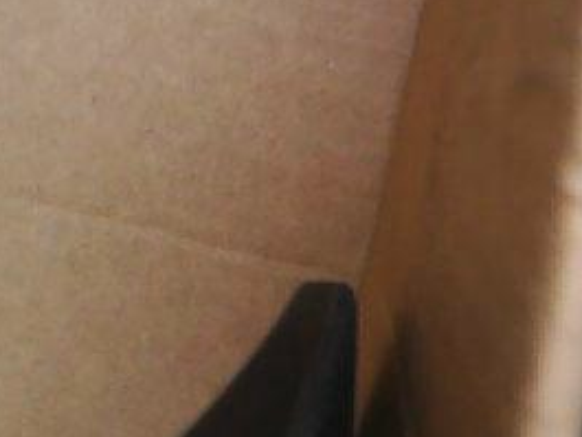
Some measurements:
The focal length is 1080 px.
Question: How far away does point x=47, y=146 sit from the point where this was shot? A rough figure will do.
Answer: 17 centimeters

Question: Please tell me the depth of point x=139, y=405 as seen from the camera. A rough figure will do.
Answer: 17 centimeters

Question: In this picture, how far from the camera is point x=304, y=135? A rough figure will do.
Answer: 16 centimeters

